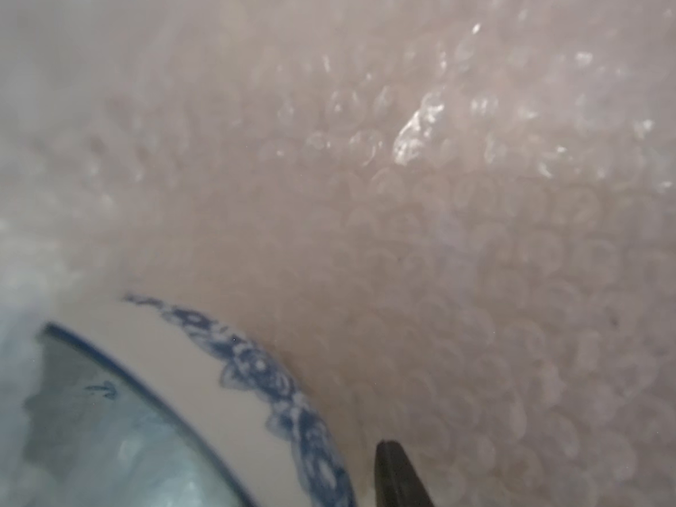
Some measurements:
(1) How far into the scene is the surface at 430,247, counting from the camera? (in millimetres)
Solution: 102 mm
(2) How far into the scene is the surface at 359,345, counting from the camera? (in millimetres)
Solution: 113 mm
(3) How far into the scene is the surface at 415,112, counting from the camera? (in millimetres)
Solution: 102 mm
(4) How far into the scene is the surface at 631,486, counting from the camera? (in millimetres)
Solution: 85 mm
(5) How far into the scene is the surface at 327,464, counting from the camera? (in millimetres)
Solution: 79 mm
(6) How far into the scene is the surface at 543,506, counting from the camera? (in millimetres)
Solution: 93 mm
